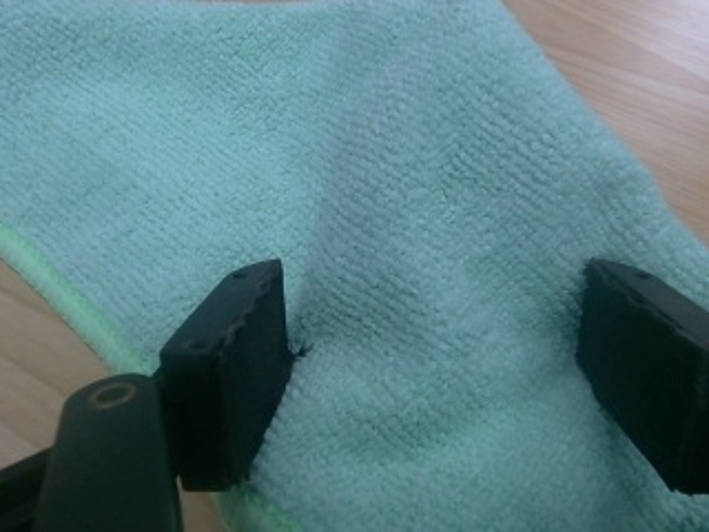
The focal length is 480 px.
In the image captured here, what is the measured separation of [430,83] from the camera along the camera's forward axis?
0.332 ft

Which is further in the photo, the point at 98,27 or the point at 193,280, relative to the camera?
the point at 98,27

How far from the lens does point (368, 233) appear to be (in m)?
0.097

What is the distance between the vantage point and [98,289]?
0.108 meters

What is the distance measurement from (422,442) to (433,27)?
8.6cm

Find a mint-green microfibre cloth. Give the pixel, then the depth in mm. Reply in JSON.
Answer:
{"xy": [388, 200], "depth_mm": 99}

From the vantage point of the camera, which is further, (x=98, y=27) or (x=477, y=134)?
(x=98, y=27)

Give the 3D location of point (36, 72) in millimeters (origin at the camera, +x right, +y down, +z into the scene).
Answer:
(-79, -49, 126)

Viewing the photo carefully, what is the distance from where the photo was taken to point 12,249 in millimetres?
123

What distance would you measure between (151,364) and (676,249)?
105 millimetres

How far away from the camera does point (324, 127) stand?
0.115 m

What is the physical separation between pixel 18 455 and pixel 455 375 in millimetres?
92

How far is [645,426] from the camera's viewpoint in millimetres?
71

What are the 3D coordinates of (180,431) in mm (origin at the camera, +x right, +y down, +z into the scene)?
(-24, 23, 68)

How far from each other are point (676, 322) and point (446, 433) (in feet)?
0.142

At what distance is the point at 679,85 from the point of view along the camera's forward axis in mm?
138

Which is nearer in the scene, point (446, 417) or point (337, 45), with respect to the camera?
point (446, 417)

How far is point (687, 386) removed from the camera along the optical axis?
0.063 meters
